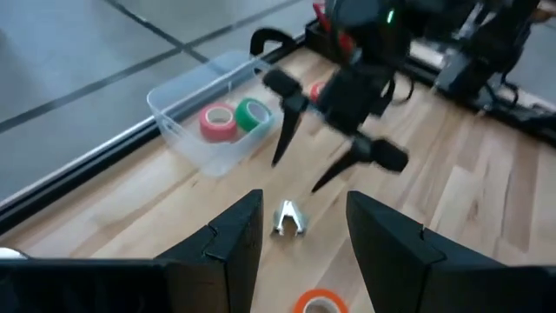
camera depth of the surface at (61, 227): 33 centimeters
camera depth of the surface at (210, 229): 7 centimeters
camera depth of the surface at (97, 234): 34 centimeters
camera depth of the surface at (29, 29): 201 centimeters
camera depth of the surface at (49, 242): 32 centimeters
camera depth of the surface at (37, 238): 32 centimeters
